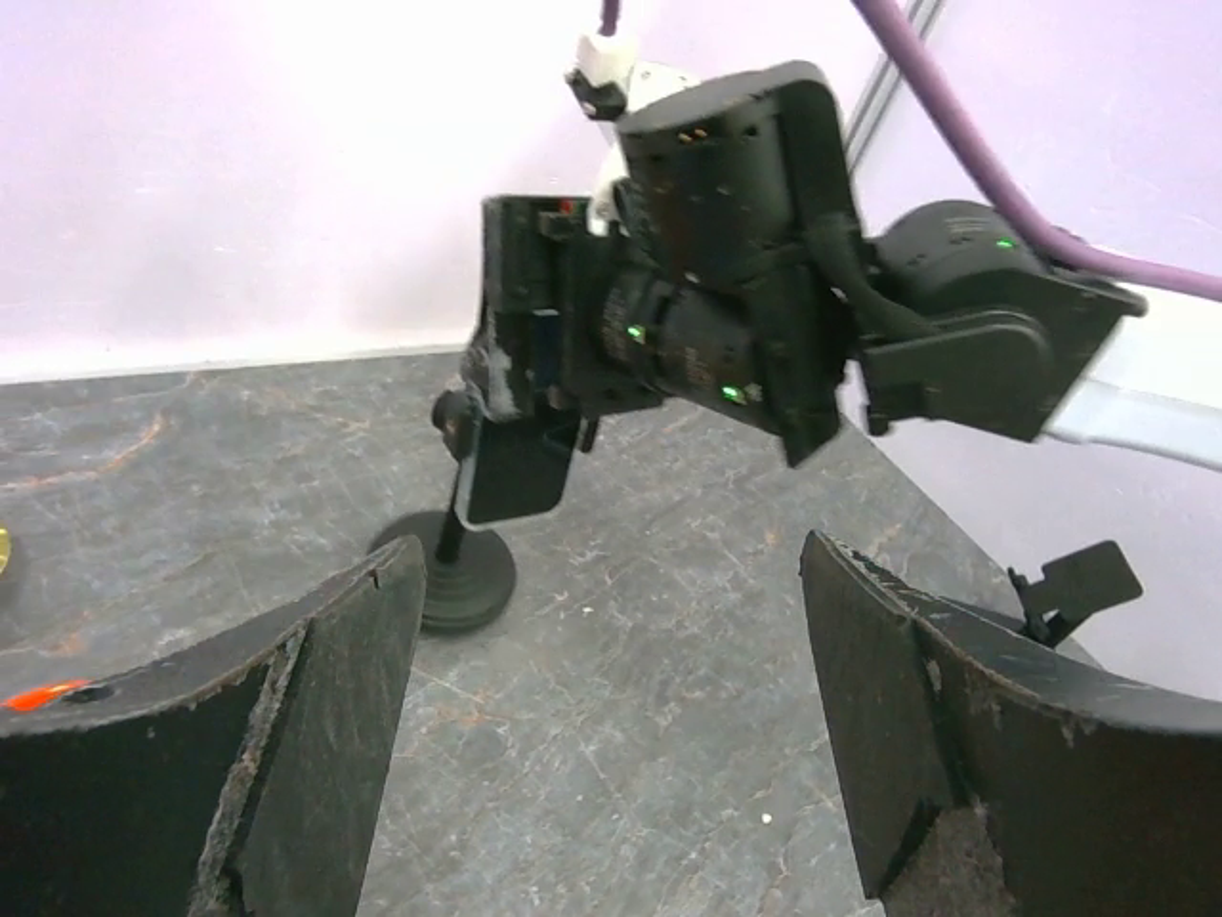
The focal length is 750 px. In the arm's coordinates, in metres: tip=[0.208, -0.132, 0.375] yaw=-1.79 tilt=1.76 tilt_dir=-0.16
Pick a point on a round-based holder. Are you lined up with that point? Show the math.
Round-based holder: at (472, 572)
Where the gripper would land if it went straight down: below the image
Error right in the image ~ -0.014 m
Error up in the image ~ 0.284 m
Image right, in the arm's axes = (cos(yaw), sin(yaw)) = (cos(-1.79), sin(-1.79)) = (-0.217, -0.976)
Image up, in the arm's axes = (-sin(yaw), cos(yaw)) = (0.976, -0.217)
Move = error right * image right + error up * image up = -0.014 * (-0.217, -0.976) + 0.284 * (0.976, -0.217) = (0.280, -0.048) m
Goal = tip + move = (0.208, -0.132) + (0.280, -0.048) = (0.488, -0.180) m
Distance to move = sqrt(0.280**2 + (-0.048)**2) = 0.284 m
Lined up (within 0.02 m)? 0.284 >= 0.02, so no
